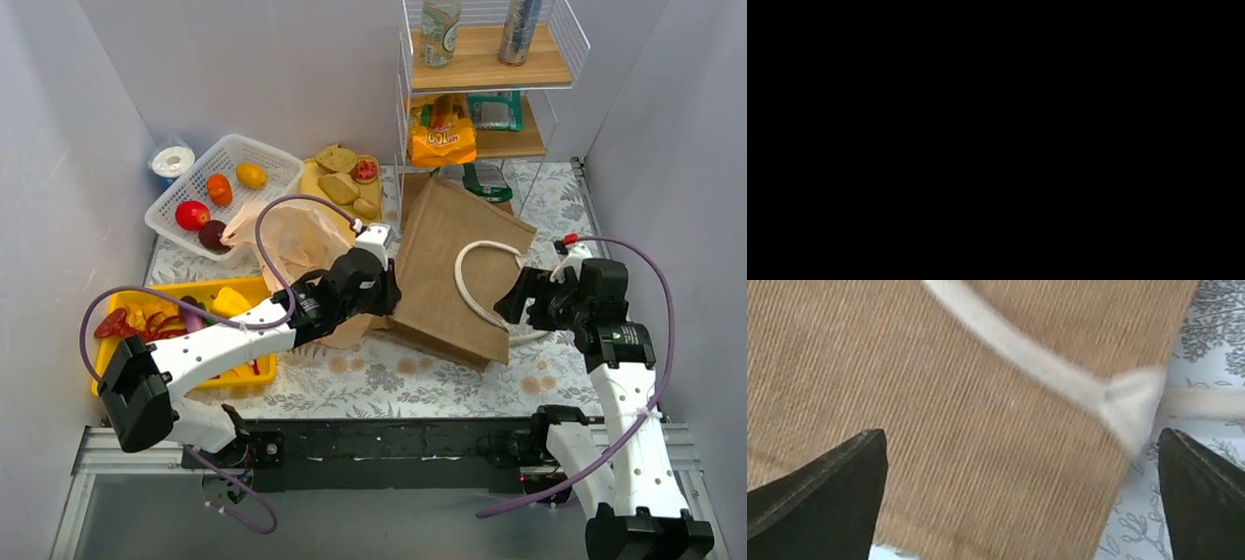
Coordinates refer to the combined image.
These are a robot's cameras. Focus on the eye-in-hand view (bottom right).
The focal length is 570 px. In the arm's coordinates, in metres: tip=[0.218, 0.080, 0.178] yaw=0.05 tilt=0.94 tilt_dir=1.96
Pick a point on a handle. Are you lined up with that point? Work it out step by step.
Handle: pixel (964, 305)
Spot straight below the gripper: (1103, 418)
Error right in the image ≈ -0.048 m
Error up in the image ≈ 0.043 m
Image right, in the arm's axes = (cos(yaw), sin(yaw)) = (cos(0.05), sin(0.05)) = (0.999, 0.050)
Image up, in the arm's axes = (-sin(yaw), cos(yaw)) = (-0.050, 0.999)
Move = error right * image right + error up * image up = -0.048 * (0.999, 0.050) + 0.043 * (-0.050, 0.999) = (-0.050, 0.041) m
New position = tip + move = (0.218, 0.080) + (-0.050, 0.041) = (0.168, 0.121) m
Length of the move = sqrt((-0.050)^2 + 0.041^2) = 0.065 m
Lined up (within 0.02 m)? 0.065 >= 0.02, so no
